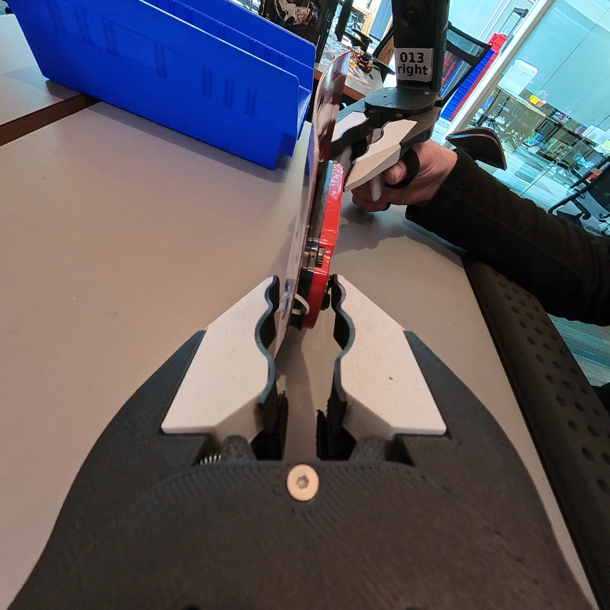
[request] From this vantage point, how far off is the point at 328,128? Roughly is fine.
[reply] 14 centimetres.
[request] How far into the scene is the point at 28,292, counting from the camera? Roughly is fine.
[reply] 16 centimetres.
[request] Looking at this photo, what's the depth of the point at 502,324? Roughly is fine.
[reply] 29 centimetres.
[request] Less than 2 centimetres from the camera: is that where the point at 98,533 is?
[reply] No.
